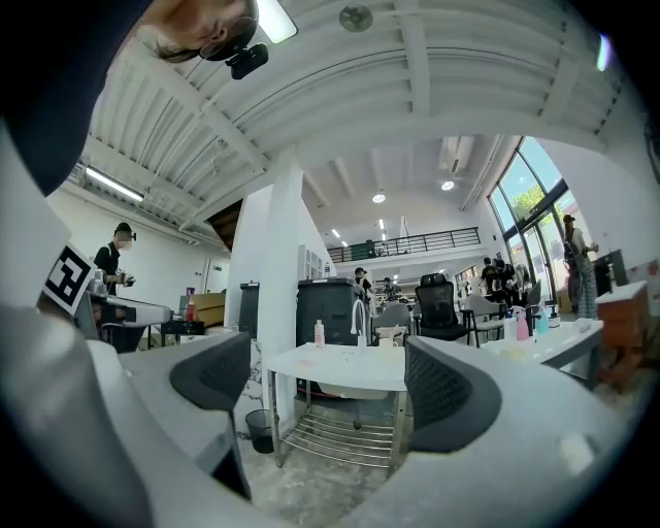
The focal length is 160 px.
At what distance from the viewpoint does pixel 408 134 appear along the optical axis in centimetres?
119.8

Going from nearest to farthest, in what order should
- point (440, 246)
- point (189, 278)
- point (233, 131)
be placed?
point (233, 131)
point (189, 278)
point (440, 246)

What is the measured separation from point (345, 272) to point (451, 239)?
4.624m

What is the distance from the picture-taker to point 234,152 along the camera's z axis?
1577 millimetres

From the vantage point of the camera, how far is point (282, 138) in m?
1.506

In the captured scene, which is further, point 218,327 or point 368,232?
point 368,232

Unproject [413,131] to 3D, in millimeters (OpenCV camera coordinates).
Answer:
(859, -1294, 1162)

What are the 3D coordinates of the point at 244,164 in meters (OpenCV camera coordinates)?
(-1.111, -1.329, 1.787)

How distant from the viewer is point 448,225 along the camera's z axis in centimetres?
545.4

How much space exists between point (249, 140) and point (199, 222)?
7.118 ft

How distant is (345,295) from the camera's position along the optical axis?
50.68 inches

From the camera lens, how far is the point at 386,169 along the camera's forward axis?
520.6 centimetres

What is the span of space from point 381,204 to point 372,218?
2.280 feet

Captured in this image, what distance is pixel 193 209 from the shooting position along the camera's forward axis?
2.492 metres

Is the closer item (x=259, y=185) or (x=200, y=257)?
(x=259, y=185)

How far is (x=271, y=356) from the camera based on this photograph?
1011mm

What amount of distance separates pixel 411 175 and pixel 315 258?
524.6cm

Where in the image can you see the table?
(345,364)
